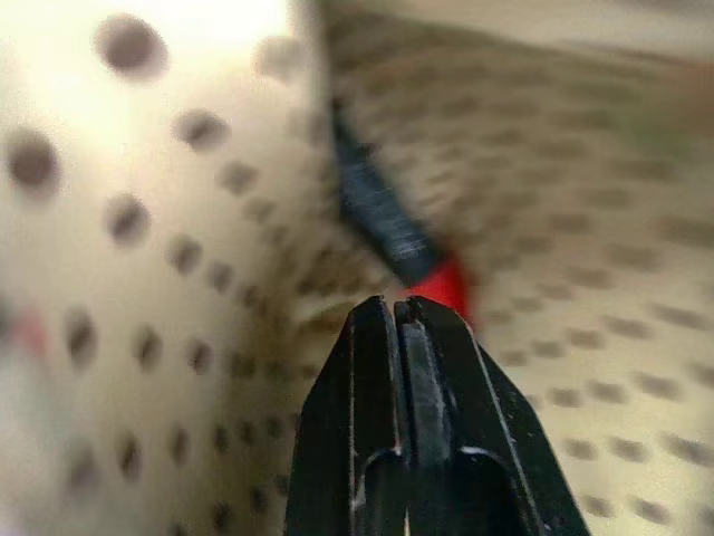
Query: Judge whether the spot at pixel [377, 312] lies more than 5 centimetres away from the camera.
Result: Yes
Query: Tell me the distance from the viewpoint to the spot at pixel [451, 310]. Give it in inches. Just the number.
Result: 3.3
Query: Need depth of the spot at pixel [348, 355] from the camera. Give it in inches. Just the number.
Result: 2.9
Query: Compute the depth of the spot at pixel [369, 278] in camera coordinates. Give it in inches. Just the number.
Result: 4.8
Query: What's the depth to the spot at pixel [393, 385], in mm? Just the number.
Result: 66
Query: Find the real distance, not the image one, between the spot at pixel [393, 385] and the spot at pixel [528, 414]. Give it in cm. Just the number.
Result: 2.1
